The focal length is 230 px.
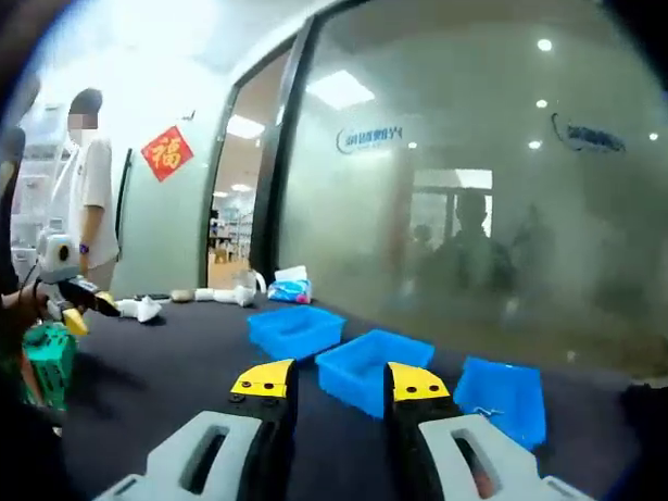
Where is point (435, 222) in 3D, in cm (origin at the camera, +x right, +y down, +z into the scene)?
(23.9, -6.8, 50.6)

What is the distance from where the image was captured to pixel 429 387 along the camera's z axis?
75 millimetres

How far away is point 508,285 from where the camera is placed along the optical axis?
1.268ft

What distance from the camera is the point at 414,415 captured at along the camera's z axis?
0.06 m

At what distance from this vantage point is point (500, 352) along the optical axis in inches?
15.03

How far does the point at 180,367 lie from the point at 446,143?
710 mm

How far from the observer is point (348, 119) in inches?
26.86

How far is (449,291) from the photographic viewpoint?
0.48 metres

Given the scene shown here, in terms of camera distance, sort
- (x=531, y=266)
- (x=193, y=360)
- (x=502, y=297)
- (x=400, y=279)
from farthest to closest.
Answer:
(x=400, y=279) > (x=502, y=297) > (x=531, y=266) > (x=193, y=360)

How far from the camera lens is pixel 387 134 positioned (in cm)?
58.9

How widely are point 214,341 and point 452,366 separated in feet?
1.48

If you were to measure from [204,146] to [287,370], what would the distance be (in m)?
1.89

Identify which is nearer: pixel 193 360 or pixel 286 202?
pixel 193 360

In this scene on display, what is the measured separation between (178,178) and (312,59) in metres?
1.23

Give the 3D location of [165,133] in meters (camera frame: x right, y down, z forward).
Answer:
(-1.263, -0.878, 1.203)

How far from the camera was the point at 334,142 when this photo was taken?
2.367ft

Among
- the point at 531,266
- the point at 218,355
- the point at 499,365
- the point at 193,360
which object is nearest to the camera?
the point at 499,365

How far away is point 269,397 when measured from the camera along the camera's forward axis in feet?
0.23

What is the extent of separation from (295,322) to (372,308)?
0.775ft

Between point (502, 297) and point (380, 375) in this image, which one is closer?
point (380, 375)

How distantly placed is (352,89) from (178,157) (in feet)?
4.56

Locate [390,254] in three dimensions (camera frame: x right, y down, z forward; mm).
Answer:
(147, 11, 586)

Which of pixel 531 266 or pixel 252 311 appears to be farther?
pixel 252 311
